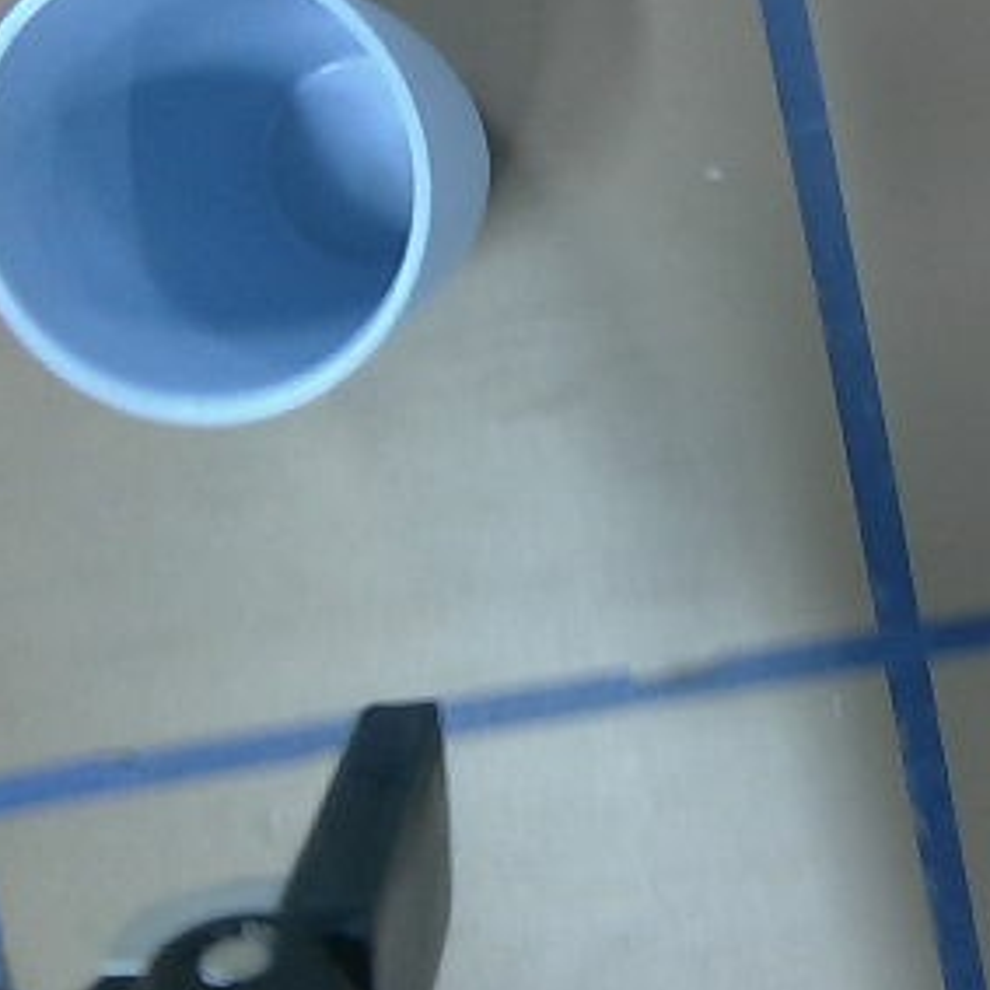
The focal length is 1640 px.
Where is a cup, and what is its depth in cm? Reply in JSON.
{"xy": [218, 162], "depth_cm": 34.7}
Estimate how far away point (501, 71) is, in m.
0.359
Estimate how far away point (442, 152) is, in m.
0.291
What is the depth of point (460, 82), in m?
0.346
